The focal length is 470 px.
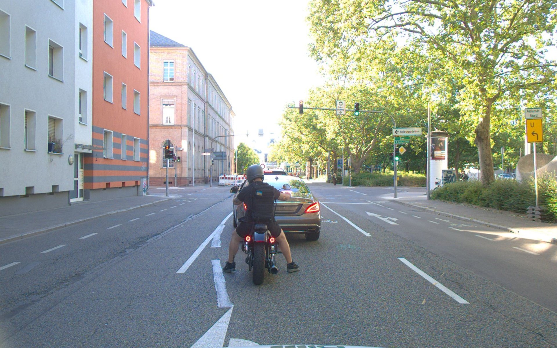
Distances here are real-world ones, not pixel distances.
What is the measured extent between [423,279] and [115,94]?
2171 cm

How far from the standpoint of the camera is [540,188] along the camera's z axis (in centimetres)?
1563

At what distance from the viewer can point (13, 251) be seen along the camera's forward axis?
30.9 ft

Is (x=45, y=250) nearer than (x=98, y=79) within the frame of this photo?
Yes

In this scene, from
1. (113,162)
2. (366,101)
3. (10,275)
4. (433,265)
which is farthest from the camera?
(366,101)

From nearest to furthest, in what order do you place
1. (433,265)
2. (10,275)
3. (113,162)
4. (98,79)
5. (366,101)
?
(10,275) → (433,265) → (98,79) → (113,162) → (366,101)

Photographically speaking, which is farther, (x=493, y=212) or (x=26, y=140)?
(x=493, y=212)

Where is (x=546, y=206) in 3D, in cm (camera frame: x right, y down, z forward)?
(833, 106, 1481)

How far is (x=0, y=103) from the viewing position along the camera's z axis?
14.3 m

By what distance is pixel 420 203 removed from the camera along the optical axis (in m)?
23.5

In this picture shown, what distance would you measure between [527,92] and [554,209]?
9.01m

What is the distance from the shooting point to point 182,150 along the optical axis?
4808 centimetres

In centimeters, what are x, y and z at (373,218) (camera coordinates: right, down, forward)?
(308, 155, 1601)

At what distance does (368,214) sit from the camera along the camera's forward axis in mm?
17937

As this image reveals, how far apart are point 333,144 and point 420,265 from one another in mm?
61595

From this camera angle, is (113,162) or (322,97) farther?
(322,97)

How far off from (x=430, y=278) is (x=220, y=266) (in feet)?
10.9

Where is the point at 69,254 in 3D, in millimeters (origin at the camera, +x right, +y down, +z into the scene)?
(-4102, 1524, 8980)

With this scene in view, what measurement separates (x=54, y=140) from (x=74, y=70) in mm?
3211

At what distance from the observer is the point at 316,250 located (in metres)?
9.31

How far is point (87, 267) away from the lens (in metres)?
7.92

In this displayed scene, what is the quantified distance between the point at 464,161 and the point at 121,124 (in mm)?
40644

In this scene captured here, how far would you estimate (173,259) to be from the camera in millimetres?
8410
